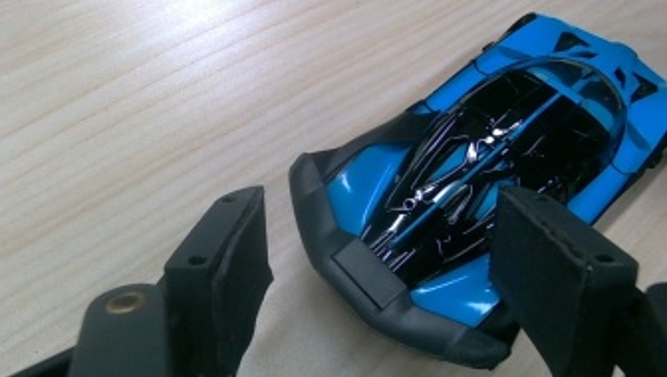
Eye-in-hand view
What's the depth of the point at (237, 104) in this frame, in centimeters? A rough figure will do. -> 17 centimeters.
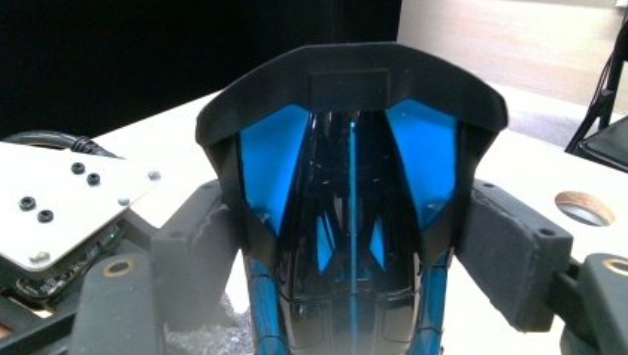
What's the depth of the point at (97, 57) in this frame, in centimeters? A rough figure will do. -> 88 centimeters.
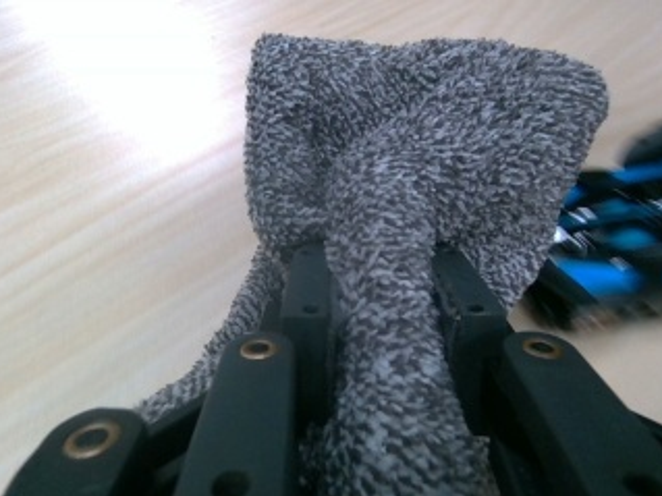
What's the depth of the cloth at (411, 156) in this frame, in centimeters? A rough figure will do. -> 10 centimeters.
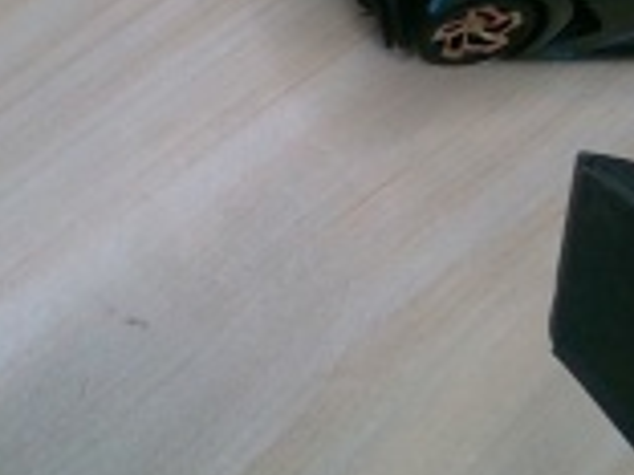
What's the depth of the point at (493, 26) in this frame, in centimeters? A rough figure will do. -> 17 centimeters.
